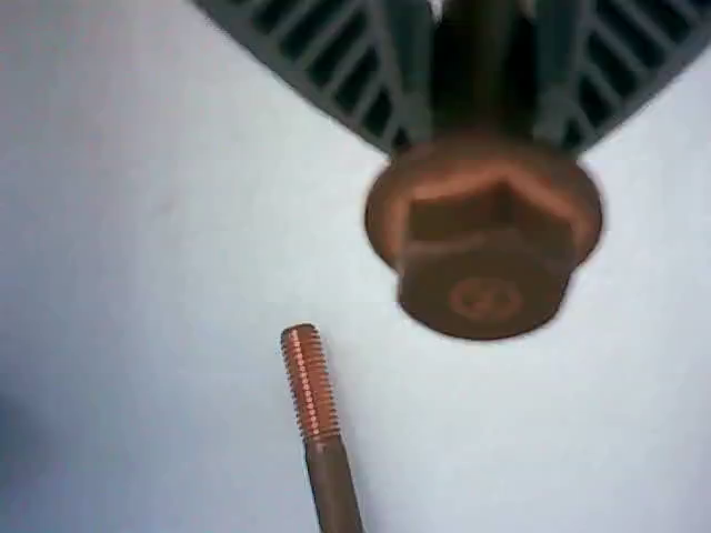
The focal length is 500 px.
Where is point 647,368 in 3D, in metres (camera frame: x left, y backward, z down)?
(-0.169, -0.283, 0.060)

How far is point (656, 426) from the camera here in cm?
29.0

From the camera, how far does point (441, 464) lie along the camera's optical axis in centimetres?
28.6

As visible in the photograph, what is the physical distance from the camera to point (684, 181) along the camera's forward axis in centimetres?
26.3

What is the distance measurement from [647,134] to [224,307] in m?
0.23

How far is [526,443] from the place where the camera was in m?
0.29

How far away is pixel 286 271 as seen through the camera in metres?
0.26

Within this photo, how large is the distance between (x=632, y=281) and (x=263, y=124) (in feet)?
0.69

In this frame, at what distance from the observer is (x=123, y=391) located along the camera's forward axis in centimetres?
26.7

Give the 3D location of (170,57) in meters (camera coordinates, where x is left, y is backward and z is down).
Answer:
(0.080, -0.236, -0.094)

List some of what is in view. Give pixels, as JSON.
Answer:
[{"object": "copper hexagonal-head bolt", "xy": [483, 239]}]

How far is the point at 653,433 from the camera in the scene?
29.1 centimetres

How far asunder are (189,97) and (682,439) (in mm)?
329

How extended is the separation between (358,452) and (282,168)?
6.32 inches

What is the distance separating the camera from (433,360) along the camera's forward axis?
0.899 ft
